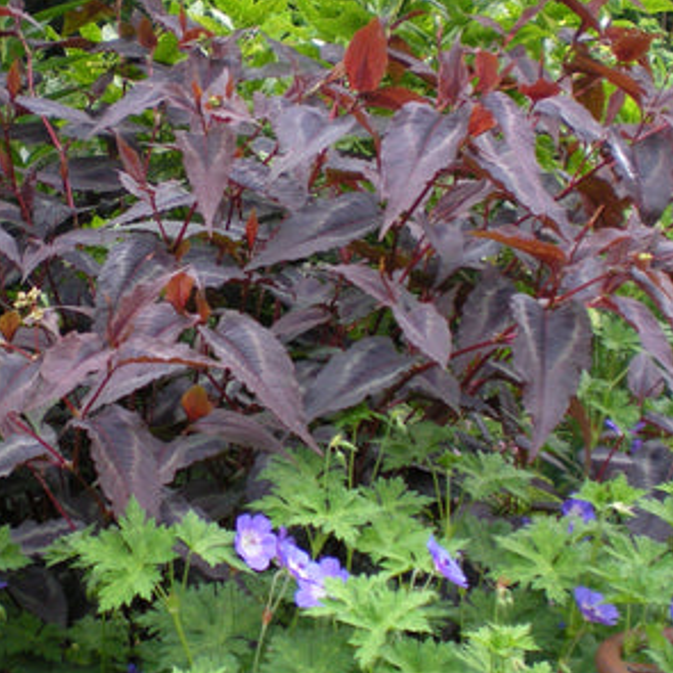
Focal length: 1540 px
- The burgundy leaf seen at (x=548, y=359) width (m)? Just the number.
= 0.06
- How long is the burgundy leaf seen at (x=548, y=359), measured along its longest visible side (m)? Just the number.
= 0.13
